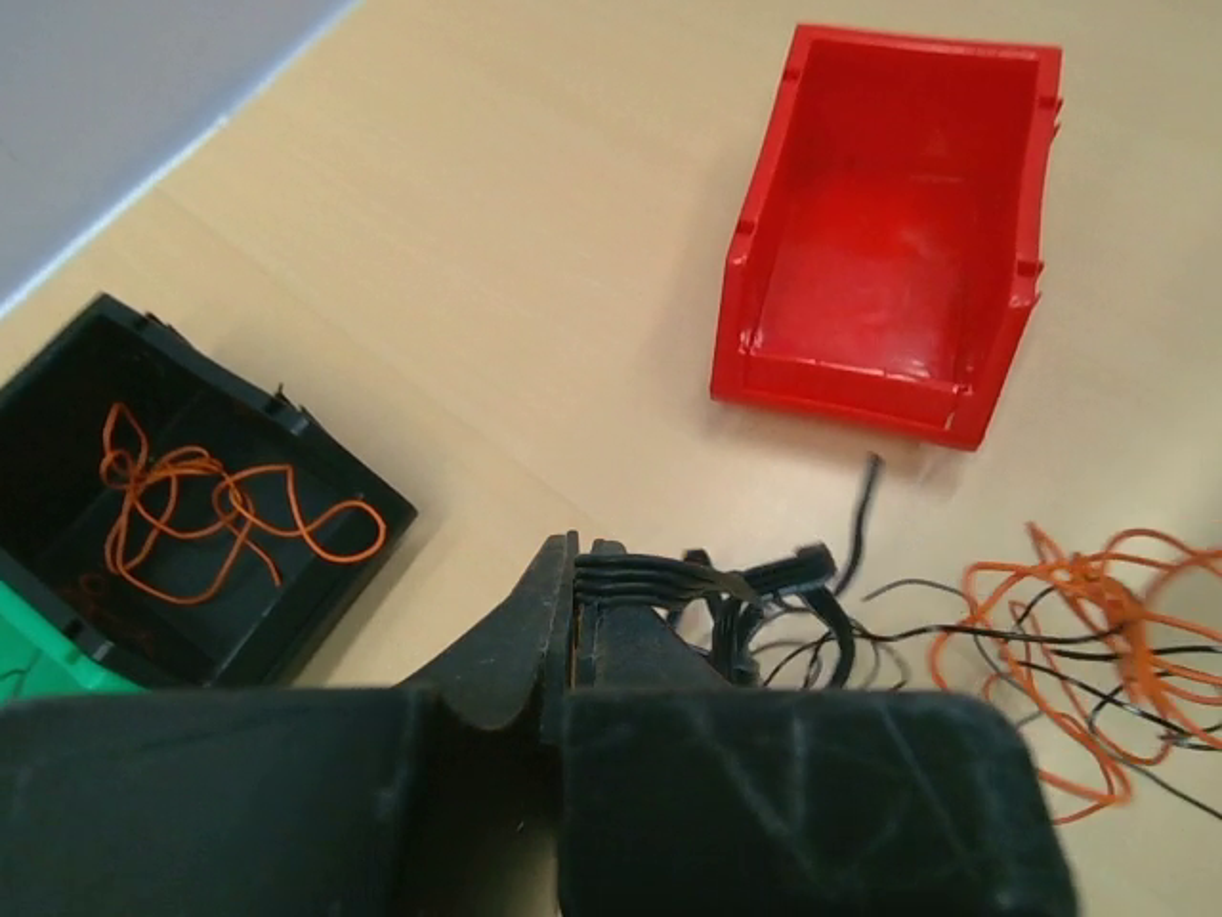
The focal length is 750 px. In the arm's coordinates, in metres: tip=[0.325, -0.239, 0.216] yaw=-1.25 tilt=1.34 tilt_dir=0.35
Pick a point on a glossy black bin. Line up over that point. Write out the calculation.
Glossy black bin: pixel (256, 629)
Going straight down, the gripper lands at: (673, 697)
Offset right in the image ≈ -0.167 m
Offset up in the image ≈ 0.024 m
Image right, in the arm's axes = (cos(yaw), sin(yaw)) = (cos(-1.25), sin(-1.25)) = (0.315, -0.949)
Image up, in the arm's axes = (-sin(yaw), cos(yaw)) = (0.949, 0.315)
Move = offset right × image right + offset up × image up = -0.167 × (0.315, -0.949) + 0.024 × (0.949, 0.315) = (-0.030, 0.166) m
Goal = tip + move = (0.325, -0.239) + (-0.030, 0.166) = (0.295, -0.073) m
Length of the move = √((-0.030)² + 0.166²) = 0.169 m
Lined up before moving (within 0.02 m)? 0.169 ≥ 0.02, so no
